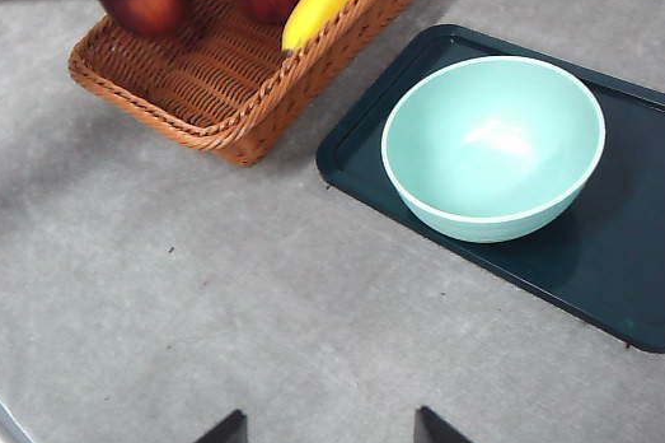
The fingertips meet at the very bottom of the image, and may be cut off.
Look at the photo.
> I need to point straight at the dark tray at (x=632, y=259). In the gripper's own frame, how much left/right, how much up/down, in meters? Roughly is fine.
The gripper should go 0.17 meters right and 0.03 meters down.
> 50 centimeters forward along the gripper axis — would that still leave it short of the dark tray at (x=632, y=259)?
Nope.
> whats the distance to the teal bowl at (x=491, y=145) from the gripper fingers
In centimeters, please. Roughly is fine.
Something like 30 centimeters.
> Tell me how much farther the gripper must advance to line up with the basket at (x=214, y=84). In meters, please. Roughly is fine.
It's 0.40 meters.
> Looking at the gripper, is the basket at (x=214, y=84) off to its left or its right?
Left, judging by the image.
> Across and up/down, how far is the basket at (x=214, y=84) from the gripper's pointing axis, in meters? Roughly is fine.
Aligning the claw with the basket at (x=214, y=84) in the tool frame takes 0.09 meters left and 0.06 meters up.
